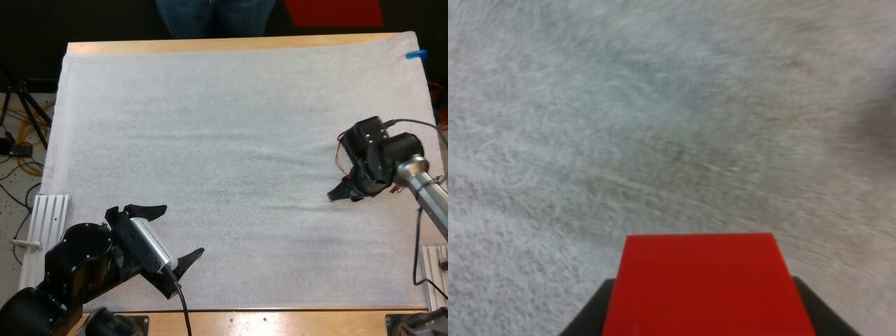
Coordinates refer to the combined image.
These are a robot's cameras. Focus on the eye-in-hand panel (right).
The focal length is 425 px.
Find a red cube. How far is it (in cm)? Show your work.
Location: (703, 281)
Edge pixels: (614, 284), (794, 284)
Size in pixels = 794 − 614 = 180 px
Actual size ≈ 3.8 cm
Distance = focal length × actual size ÷ size in pixels = 425 × 3.8 ÷ 180 = 9.0 cm
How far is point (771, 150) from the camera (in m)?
0.203
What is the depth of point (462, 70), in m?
0.175
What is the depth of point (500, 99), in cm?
18.1
